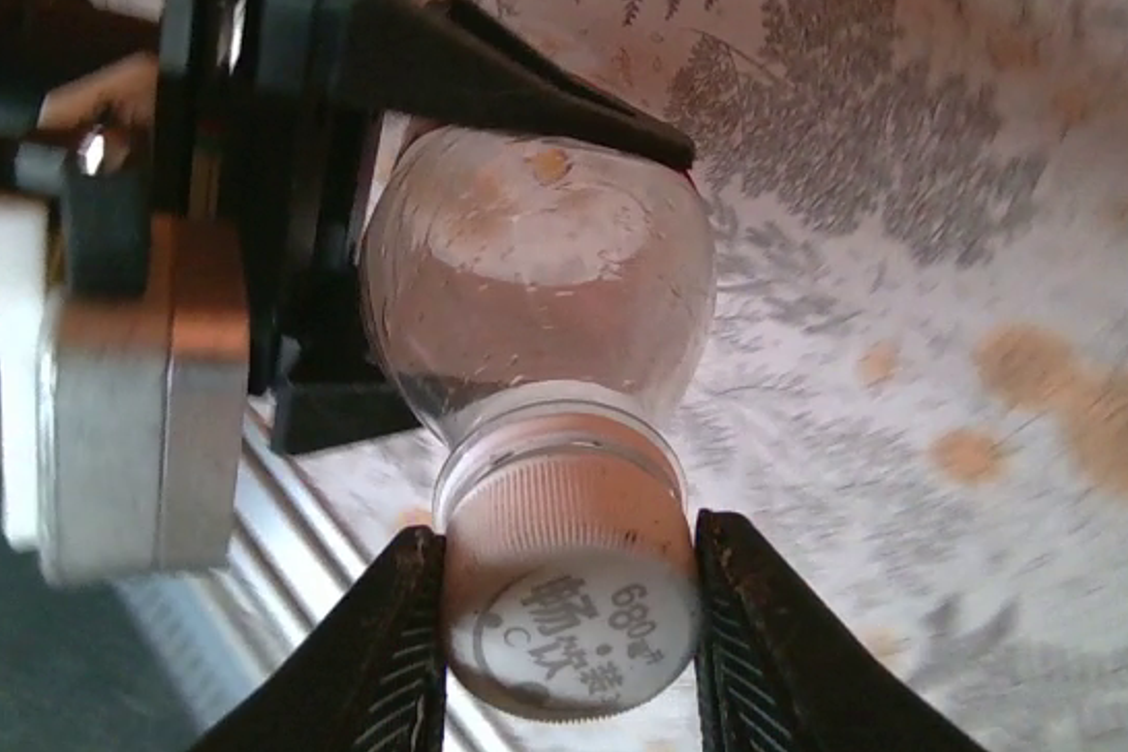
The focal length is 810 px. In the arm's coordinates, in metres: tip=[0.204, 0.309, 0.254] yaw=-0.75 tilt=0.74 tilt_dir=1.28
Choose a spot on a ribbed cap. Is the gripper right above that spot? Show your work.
Ribbed cap: at (579, 637)
Spot straight below the gripper: (567, 557)
Offset right in the image ≈ 0.008 m
Offset up in the image ≈ -0.005 m
Image right, in the arm's axes = (cos(yaw), sin(yaw)) = (cos(-0.75), sin(-0.75)) = (0.732, -0.682)
Image up, in the arm's axes = (-sin(yaw), cos(yaw)) = (0.682, 0.732)
Move = offset right × image right + offset up × image up = 0.008 × (0.732, -0.682) + (-0.005) × (0.682, 0.732) = (0.002, -0.009) m
Goal = tip + move = (0.204, 0.309) + (0.002, -0.009) = (0.206, 0.300) m
Distance to move = √(0.002² + (-0.009)²) = 0.009 m
Lined up (within 0.02 m)? 0.009 < 0.02, so yes
